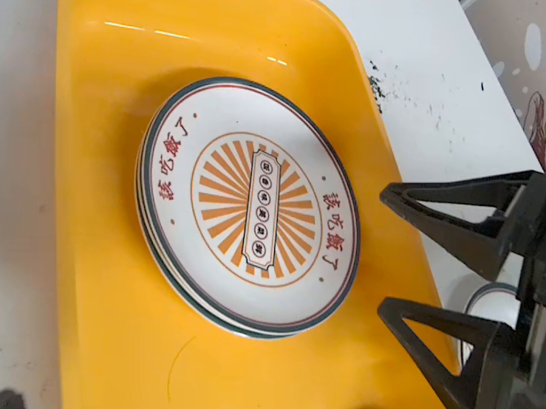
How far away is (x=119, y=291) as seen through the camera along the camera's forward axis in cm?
31.0

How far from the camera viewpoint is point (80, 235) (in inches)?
12.10

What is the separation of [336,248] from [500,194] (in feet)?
0.482

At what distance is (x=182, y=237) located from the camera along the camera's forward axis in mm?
317

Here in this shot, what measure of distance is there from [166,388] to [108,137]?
0.510 feet

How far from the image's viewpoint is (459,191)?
0.275m

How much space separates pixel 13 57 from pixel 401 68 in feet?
1.401

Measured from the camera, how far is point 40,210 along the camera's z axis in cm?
30.2

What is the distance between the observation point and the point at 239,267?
0.338 m

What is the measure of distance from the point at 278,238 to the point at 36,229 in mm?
159

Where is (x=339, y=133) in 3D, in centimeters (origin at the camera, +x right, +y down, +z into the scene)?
(5.7, -6.0, 42.9)

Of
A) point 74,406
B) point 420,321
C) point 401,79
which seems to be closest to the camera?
point 74,406

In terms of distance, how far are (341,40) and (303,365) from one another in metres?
0.248

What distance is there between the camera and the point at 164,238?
30.2 centimetres

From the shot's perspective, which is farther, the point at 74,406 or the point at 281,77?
the point at 281,77

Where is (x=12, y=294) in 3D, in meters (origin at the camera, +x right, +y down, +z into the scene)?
(-0.143, 0.045, 0.280)

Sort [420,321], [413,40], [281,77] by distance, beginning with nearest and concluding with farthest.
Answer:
[420,321] → [281,77] → [413,40]

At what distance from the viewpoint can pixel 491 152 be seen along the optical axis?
2.054 feet

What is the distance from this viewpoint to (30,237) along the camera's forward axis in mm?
294

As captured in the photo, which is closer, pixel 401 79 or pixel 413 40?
pixel 401 79

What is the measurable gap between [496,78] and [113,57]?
64.7 cm

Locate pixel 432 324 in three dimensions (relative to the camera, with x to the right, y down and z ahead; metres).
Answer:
(0.100, 0.068, 0.330)

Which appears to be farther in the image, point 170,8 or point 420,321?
point 170,8
